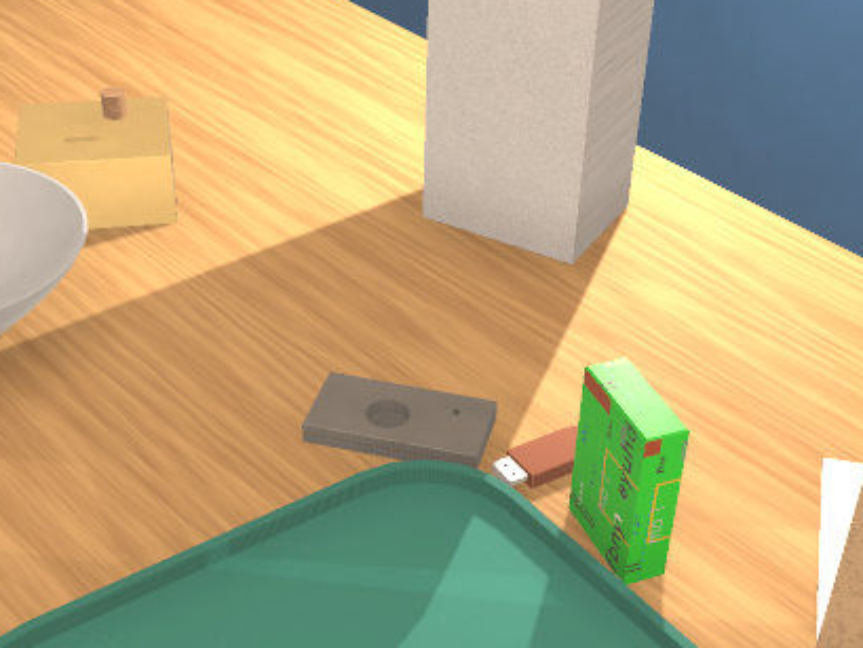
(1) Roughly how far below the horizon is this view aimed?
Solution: 35°
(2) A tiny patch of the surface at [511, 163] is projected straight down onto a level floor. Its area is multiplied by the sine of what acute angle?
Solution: 0°
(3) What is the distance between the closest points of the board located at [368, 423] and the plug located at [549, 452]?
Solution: 0.006 meters
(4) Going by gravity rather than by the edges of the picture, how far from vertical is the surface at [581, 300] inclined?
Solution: 90°
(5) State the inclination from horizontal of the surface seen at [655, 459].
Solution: 90°
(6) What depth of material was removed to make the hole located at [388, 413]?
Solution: 0.006 meters
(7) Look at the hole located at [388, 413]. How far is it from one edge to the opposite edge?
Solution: 0.020 meters
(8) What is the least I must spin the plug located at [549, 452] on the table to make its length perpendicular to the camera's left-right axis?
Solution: 57°
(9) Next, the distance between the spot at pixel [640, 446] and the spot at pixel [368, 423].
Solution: 0.143 meters
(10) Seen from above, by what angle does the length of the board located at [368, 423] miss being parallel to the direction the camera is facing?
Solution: 76°
